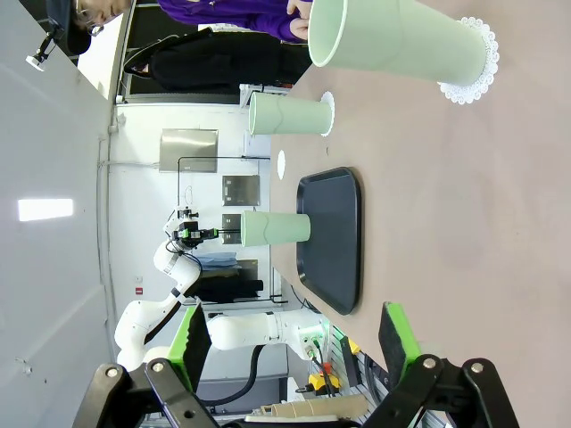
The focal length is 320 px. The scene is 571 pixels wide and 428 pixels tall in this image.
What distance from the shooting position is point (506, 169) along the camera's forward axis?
9.45 inches

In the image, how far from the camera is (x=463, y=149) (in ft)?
0.960

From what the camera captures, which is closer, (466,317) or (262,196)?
(466,317)

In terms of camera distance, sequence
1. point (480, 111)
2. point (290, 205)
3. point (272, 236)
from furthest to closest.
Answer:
point (290, 205), point (272, 236), point (480, 111)

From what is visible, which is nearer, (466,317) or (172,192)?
(466,317)

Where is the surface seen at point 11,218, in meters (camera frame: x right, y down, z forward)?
(-2.152, -0.036, 1.829)

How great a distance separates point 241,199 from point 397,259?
13.439ft

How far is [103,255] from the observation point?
12.319 ft

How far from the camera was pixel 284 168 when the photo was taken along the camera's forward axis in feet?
3.355

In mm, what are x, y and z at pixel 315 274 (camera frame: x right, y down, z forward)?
(56, 117, 730)

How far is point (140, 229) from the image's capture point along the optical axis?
4076mm

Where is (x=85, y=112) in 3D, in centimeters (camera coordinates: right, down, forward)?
(-238.3, -127.5, 308.6)

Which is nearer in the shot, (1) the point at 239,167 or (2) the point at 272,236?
(2) the point at 272,236

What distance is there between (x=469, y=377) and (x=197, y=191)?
14.475 feet

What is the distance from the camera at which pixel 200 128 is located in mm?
4278

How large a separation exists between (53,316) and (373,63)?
3.324 metres

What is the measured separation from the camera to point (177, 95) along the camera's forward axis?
4.201 m

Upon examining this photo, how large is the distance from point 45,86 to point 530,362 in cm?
337.9

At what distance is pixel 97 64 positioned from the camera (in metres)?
3.518

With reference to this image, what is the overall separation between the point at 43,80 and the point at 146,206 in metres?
2.287

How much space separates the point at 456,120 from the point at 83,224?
3904 mm

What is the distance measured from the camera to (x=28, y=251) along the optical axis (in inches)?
81.81

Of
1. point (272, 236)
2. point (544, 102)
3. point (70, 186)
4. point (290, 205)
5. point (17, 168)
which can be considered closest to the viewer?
point (544, 102)
